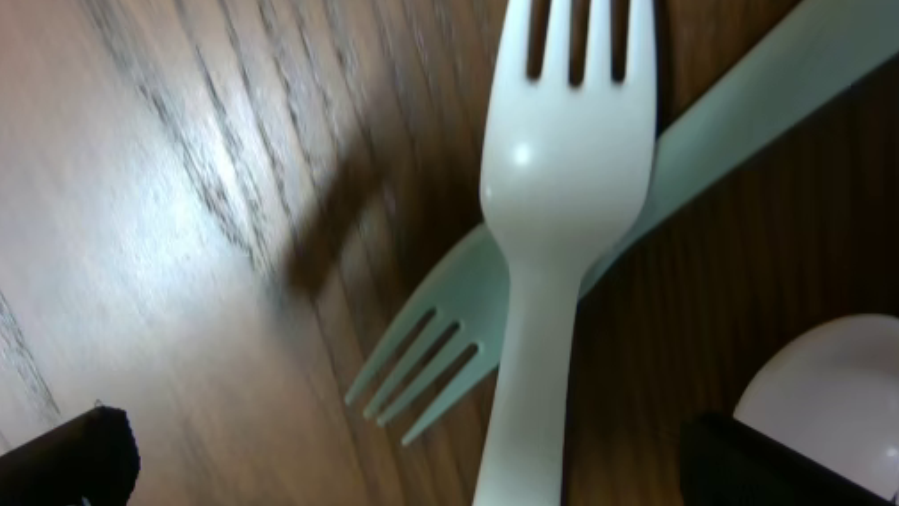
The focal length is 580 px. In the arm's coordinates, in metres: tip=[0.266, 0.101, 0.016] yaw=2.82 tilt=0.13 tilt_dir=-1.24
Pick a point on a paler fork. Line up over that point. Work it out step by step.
Paler fork: at (438, 334)
Where the gripper would land: (406, 353)
Gap right in the image ≈ 0.007 m
Gap up in the image ≈ 0.005 m
Image right, in the arm's axes = (cos(yaw), sin(yaw)) = (cos(2.82), sin(2.82)) = (-0.949, 0.316)
Image up, in the arm's axes = (-sin(yaw), cos(yaw)) = (-0.316, -0.949)
Move = gap right · image right + gap up · image up = 0.007 · (-0.949, 0.316) + 0.005 · (-0.316, -0.949) = (-0.008, -0.003) m
New position = tip + move = (0.266, 0.101) + (-0.008, -0.003) = (0.258, 0.098) m
Length of the move = √((-0.008)² + (-0.003)²) = 0.009 m
Lined up before moving (within 0.02 m)? 0.009 < 0.02, so yes
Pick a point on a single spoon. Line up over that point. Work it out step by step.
Single spoon: at (832, 387)
Where the gripper would land: (406, 353)
Gap right in the image ≈ 0.082 m
Gap up in the image ≈ 0.000 m
Image right, in the arm's axes = (cos(yaw), sin(yaw)) = (cos(2.82), sin(2.82)) = (-0.949, 0.316)
Image up, in the arm's axes = (-sin(yaw), cos(yaw)) = (-0.316, -0.949)
Move = gap right · image right + gap up · image up = 0.082 · (-0.949, 0.316) + 0.000 · (-0.316, -0.949) = (-0.078, 0.026) m
New position = tip + move = (0.266, 0.101) + (-0.078, 0.026) = (0.188, 0.127) m
Length of the move = √((-0.078)² + 0.026²) = 0.082 m
Lined up before moving (within 0.02 m)? 0.082 ≥ 0.02, so no
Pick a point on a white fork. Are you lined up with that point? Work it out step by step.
White fork: at (549, 253)
Where the gripper would land: (406, 353)
Gap right in the image ≈ 0.026 m
Gap up in the image ≈ 0.028 m
Image right, in the arm's axes = (cos(yaw), sin(yaw)) = (cos(2.82), sin(2.82)) = (-0.949, 0.316)
Image up, in the arm's axes = (-sin(yaw), cos(yaw)) = (-0.316, -0.949)
Move = gap right · image right + gap up · image up = 0.026 · (-0.949, 0.316) + 0.028 · (-0.316, -0.949) = (-0.034, -0.018) m
New position = tip + move = (0.266, 0.101) + (-0.034, -0.018) = (0.232, 0.083) m
Length of the move = √((-0.034)² + (-0.018)²) = 0.038 m
Lined up (within 0.02 m)? 0.038 ≥ 0.02, so no
